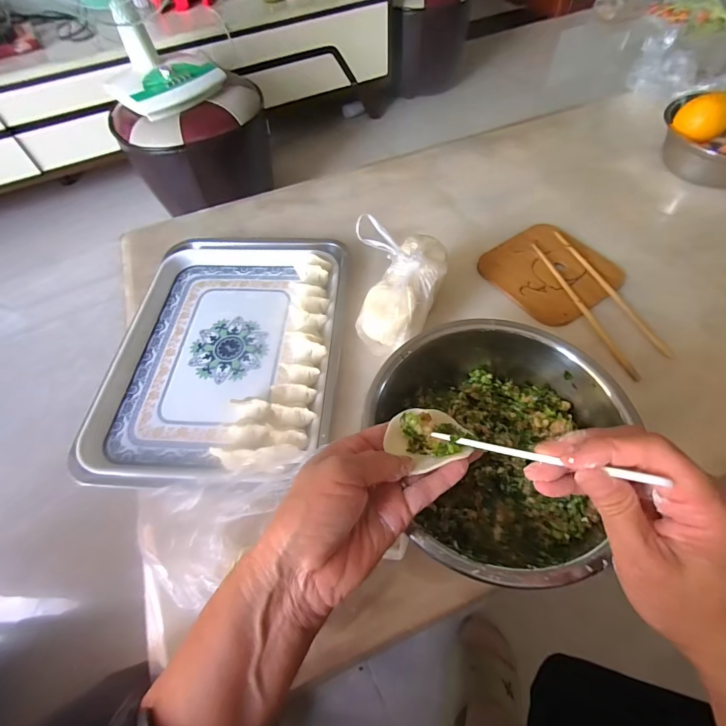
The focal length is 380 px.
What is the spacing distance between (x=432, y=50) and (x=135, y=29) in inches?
45.15

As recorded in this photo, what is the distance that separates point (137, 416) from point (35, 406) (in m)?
0.741

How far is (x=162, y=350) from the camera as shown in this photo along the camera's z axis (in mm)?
505

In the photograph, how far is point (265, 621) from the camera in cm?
19.8

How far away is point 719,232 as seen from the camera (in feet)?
1.841

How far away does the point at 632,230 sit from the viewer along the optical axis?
0.599m

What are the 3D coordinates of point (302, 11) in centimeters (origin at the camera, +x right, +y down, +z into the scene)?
(-21.0, -122.7, 132.7)

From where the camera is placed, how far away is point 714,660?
18.3 cm

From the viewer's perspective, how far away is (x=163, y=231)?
61.9cm

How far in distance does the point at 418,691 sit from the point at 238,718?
1.976ft

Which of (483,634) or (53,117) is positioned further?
(53,117)

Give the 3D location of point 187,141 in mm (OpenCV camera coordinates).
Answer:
(-445, -561, 963)

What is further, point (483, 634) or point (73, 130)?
point (73, 130)

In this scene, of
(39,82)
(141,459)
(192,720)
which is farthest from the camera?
(39,82)

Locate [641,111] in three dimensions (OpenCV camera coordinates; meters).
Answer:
(0.564, -0.510, 0.772)

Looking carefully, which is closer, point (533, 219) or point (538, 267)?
point (538, 267)

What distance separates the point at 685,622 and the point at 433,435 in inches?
5.95

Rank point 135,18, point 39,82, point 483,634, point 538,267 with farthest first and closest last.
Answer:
1. point 39,82
2. point 135,18
3. point 483,634
4. point 538,267

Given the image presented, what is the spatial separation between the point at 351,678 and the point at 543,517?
53.5cm

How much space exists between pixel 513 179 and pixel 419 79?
1336mm

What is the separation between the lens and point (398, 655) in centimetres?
65.7

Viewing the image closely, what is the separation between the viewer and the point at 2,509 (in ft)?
2.869

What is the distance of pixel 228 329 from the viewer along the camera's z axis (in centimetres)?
51.5
